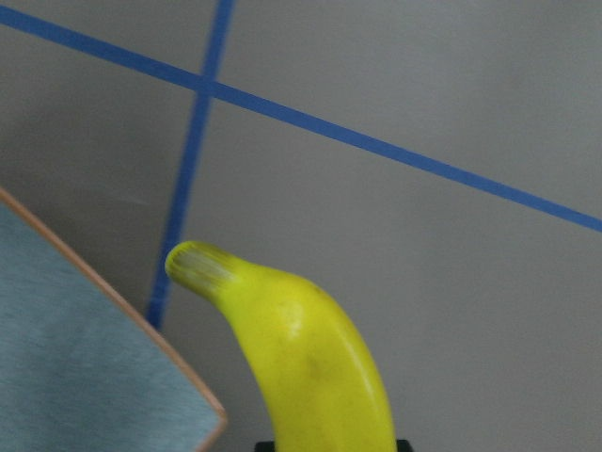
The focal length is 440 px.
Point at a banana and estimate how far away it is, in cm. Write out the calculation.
Position in the image: (308, 357)
Endpoints: (251, 369), (344, 312)
Span in pixels = sqrt((344 - 251)**2 + (369 - 312)**2) = 109 px
Physical span ~ 3.7 cm
Distance = focal length * physical span / span in pixels = 440 * 3.7 / 109 = 14.9 cm
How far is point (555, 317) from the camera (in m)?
0.358
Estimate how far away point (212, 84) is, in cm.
27.8
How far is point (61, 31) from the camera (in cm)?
25.4
